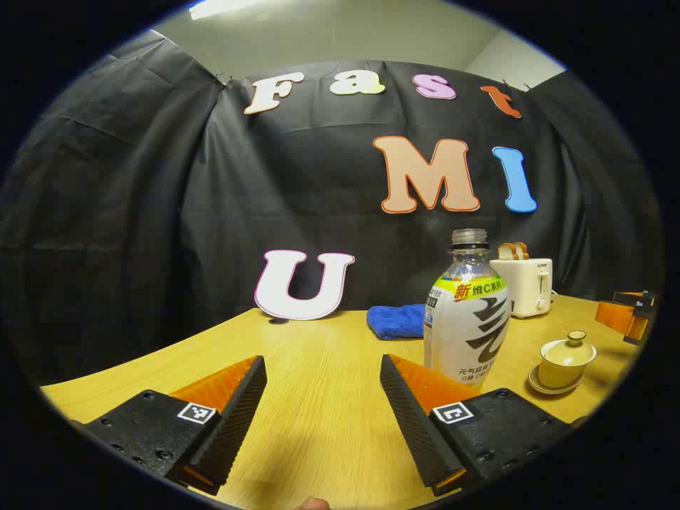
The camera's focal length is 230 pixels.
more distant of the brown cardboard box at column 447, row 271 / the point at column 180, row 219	not in view
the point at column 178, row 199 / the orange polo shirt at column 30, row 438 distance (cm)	no orange polo shirt in view
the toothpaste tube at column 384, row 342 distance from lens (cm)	toothpaste tube not found
